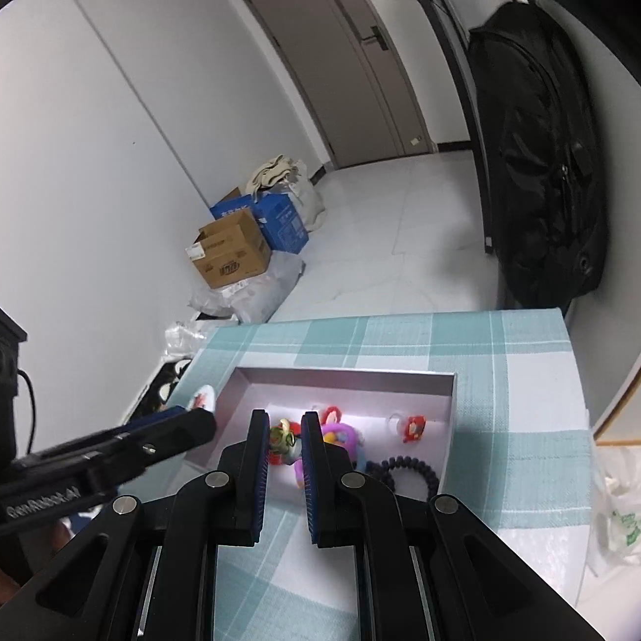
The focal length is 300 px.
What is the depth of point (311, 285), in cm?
118.8
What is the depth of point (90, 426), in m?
0.887
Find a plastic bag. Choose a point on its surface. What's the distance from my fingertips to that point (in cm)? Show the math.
Where the fingertips would meet: at (288, 425), depth ~ 12.9 cm
Plastic bag: at (254, 299), depth ~ 109.3 cm
Forward = object depth - fingertip depth = 109.3 - 12.9 = 96.4 cm
Right of the fingertips ~ -11.5 cm
Down from the fingertips ~ -18.9 cm
Straight-line distance = sqrt(forward**2 + right**2 + down**2) = sqrt(96.4**2 + (-11.5)**2 + (-18.9)**2) = 98.9 cm
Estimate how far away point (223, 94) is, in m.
1.279
